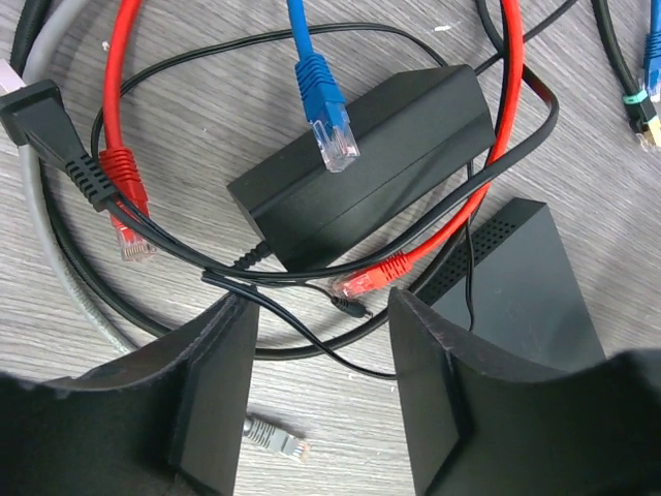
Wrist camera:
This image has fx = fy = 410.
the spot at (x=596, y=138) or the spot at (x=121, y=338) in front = The spot at (x=121, y=338).
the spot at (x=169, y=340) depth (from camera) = 94 millimetres.
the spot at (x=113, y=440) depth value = 54 millimetres.
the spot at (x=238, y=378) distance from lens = 117 millimetres.
